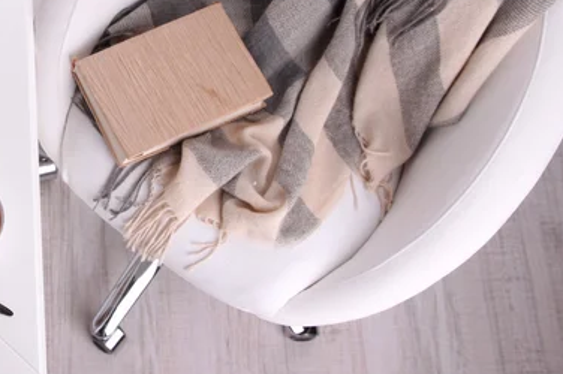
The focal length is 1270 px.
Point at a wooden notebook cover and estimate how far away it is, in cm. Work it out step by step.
Pixel: (171, 84)
Opposite edges: (93, 111), (250, 56)
Span in pixels = √((250 - 93)² + (111 - 56)²) = 166 px
True span ≈ 19.9 cm
Distance from the camera = focal length · true span / span in pixels = 1270 · 19.9 / 166 = 152.2 cm
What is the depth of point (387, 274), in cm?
142.0
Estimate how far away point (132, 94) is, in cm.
151.2
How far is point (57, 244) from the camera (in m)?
1.876
